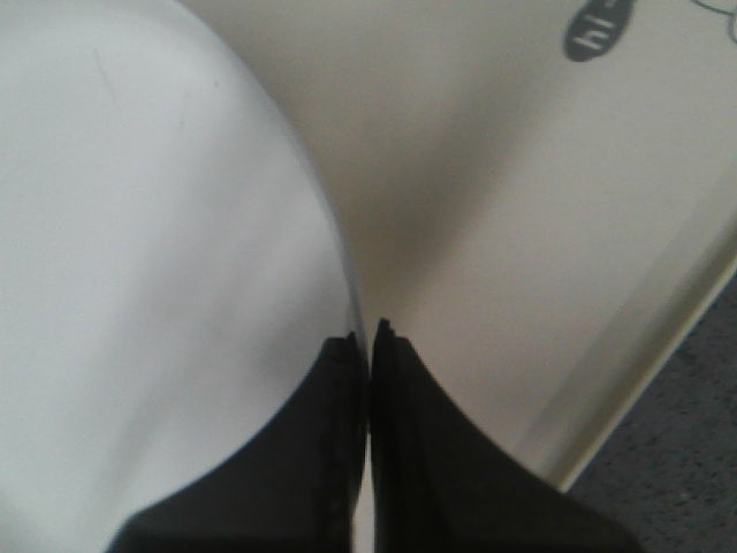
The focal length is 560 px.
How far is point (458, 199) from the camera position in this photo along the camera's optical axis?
21.2cm

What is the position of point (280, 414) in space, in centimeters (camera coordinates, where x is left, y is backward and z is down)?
(1.4, -8.7, 2.5)

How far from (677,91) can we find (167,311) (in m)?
0.19

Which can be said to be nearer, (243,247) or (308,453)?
(308,453)

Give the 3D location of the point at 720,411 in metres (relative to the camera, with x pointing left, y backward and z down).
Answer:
(-0.128, -0.207, 0.059)

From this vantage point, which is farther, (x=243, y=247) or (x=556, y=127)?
(x=556, y=127)

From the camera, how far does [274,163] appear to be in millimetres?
164

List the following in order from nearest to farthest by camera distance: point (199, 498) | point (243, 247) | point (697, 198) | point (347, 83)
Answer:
point (199, 498) < point (243, 247) < point (697, 198) < point (347, 83)

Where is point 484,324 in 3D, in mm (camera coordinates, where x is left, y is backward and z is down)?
(-42, -207, 27)

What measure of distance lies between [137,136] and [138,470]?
10.6 centimetres

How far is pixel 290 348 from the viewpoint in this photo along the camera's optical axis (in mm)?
169

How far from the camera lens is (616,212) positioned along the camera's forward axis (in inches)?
8.03

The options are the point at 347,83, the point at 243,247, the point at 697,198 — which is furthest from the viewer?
the point at 347,83

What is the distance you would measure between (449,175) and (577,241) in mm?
52

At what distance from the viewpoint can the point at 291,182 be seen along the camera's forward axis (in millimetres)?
163

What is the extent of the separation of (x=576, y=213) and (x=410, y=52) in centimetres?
8.9

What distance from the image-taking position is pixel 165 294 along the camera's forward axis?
0.18 meters

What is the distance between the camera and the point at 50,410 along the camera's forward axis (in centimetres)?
18.8

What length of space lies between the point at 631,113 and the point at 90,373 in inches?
8.11

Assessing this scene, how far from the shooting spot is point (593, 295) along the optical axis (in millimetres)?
202

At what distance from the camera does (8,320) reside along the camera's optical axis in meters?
0.18

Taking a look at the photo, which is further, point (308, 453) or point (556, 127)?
point (556, 127)

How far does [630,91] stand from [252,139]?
0.449ft
